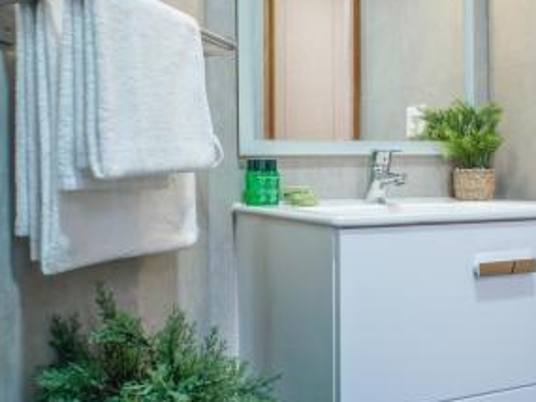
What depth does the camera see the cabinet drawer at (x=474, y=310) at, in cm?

Approximately 118.3 centimeters.

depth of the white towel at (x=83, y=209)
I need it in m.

The white towel at (x=83, y=209) sits about 1.014 meters away.

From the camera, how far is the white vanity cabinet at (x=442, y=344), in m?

About 1.159 meters.

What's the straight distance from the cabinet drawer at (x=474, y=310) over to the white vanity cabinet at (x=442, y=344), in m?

My estimate is 0.091 meters.

